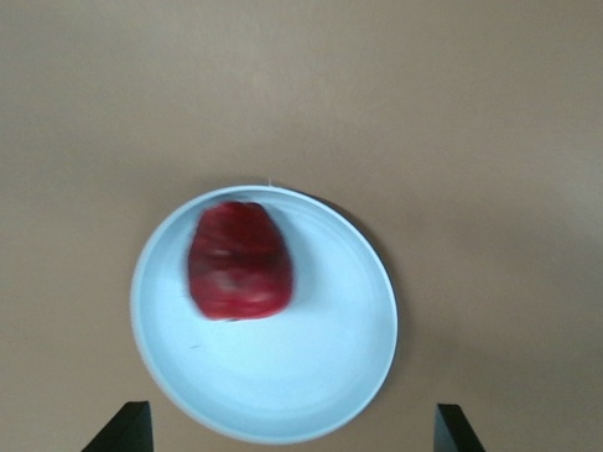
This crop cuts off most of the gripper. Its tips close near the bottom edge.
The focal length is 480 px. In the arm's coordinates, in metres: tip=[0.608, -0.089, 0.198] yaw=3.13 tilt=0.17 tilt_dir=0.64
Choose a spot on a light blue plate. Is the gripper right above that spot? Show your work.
Light blue plate: pixel (264, 382)
Where the gripper would land: (344, 287)
Gap right in the picture ≈ -0.064 m
Gap up in the picture ≈ -0.080 m
Picture right, in the arm's axes = (cos(yaw), sin(yaw)) = (cos(3.13), sin(3.13)) = (-1.000, 0.012)
Picture up, in the arm's axes = (-sin(yaw), cos(yaw)) = (-0.012, -1.000)
Move = gap right · picture right + gap up · picture up = -0.064 · (-1.000, 0.012) + (-0.080) · (-0.012, -1.000) = (0.065, 0.079) m
Target = tip + move = (0.608, -0.089) + (0.065, 0.079) = (0.673, -0.010) m
Distance to move = √(0.065² + 0.079²) = 0.102 m
Lined up (within 0.02 m)? 0.102 ≥ 0.02, so no
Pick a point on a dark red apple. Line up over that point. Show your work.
Dark red apple: pixel (239, 261)
Where the gripper would land: (344, 287)
Gap right in the picture ≈ -0.053 m
Gap up in the picture ≈ 0.033 m
Picture right, in the arm's axes = (cos(yaw), sin(yaw)) = (cos(3.13), sin(3.13)) = (-1.000, 0.012)
Picture up, in the arm's axes = (-sin(yaw), cos(yaw)) = (-0.012, -1.000)
Move = gap right · picture right + gap up · picture up = -0.053 · (-1.000, 0.012) + 0.033 · (-0.012, -1.000) = (0.053, -0.034) m
Target = tip + move = (0.608, -0.089) + (0.053, -0.034) = (0.661, -0.123) m
Distance to move = √(0.053² + (-0.034)²) = 0.063 m
Lined up before the move (within 0.02 m)? 0.063 ≥ 0.02, so no
